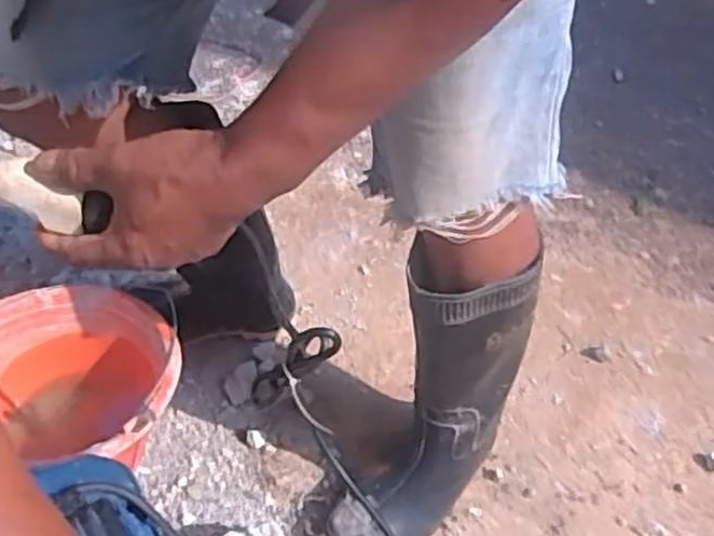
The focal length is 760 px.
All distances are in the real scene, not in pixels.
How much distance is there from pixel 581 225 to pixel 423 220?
28.25 inches

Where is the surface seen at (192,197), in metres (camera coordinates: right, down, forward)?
(-0.090, -0.038, 0.416)

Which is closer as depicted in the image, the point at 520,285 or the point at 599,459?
the point at 520,285

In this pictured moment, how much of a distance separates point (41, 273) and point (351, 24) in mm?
941

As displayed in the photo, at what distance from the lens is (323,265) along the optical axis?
3.882 feet

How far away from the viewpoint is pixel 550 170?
2.081 feet

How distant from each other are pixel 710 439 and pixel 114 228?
897 millimetres

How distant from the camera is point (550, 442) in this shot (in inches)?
39.89

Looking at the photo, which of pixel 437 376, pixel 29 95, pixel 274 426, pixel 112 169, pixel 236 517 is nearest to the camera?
pixel 112 169

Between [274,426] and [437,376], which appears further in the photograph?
[274,426]

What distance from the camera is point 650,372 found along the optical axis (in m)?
1.091

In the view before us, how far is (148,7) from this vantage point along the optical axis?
2.104ft

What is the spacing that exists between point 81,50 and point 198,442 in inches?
21.81

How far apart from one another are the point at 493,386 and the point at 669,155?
775mm

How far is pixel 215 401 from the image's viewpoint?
1.037 meters

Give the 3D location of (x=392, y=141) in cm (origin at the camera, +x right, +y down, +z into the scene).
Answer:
(2.8, -10.2, 61.4)

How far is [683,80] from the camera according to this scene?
1.552 metres

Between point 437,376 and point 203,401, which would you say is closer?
point 437,376

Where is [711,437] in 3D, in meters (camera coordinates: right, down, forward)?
(0.482, 0.230, 1.037)

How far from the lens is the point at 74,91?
0.641 m

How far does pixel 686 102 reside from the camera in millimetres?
1495

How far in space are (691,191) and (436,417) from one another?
31.34 inches

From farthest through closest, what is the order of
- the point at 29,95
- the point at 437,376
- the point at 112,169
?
1. the point at 437,376
2. the point at 29,95
3. the point at 112,169
